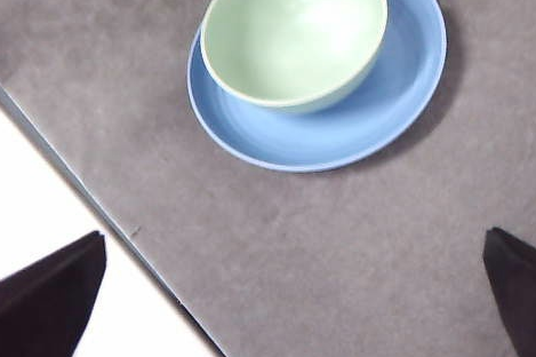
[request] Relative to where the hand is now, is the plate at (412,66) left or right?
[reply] right
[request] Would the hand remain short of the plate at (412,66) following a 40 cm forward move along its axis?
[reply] No.
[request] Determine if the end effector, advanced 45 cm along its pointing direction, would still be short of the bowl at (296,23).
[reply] No.
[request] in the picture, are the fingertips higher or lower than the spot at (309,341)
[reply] Higher.
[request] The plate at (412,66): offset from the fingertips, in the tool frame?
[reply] Right: 8.6 cm, then down: 2.8 cm, then forward: 26.6 cm.
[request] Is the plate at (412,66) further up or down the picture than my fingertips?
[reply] Up.
